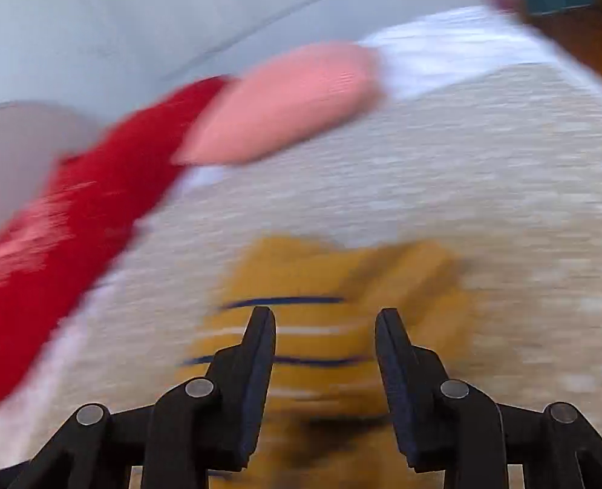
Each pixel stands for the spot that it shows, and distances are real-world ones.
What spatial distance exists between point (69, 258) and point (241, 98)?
464mm

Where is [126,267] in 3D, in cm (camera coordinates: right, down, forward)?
(-34.5, 5.0, 67.7)

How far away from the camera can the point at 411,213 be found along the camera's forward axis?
38.1cm

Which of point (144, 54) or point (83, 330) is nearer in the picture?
point (83, 330)

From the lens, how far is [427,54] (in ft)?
2.54

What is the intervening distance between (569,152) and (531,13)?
279.5 cm

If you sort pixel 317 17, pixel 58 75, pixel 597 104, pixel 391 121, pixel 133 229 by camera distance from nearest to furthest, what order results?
pixel 597 104, pixel 391 121, pixel 133 229, pixel 58 75, pixel 317 17

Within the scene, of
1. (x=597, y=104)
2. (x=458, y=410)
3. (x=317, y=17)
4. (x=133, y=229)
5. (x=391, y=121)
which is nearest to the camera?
(x=458, y=410)

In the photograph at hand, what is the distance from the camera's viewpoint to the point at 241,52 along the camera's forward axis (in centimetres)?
203.9

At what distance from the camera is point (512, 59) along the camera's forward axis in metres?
0.55

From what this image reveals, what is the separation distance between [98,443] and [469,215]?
0.35m

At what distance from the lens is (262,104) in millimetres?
650

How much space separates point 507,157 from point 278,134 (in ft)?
1.37

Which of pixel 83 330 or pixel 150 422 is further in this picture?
pixel 83 330

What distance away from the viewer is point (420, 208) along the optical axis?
0.38m

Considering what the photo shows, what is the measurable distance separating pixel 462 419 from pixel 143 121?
1.07 metres

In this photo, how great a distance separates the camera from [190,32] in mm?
1986

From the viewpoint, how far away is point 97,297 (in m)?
0.65

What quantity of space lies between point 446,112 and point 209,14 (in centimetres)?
199.3

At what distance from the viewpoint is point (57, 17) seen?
1458 mm

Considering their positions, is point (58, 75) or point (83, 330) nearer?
point (83, 330)

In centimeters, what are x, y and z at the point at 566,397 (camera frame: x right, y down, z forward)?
(16.0, 9.8, 17.1)

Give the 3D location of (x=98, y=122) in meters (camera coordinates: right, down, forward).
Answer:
(-1.100, -0.630, 1.703)
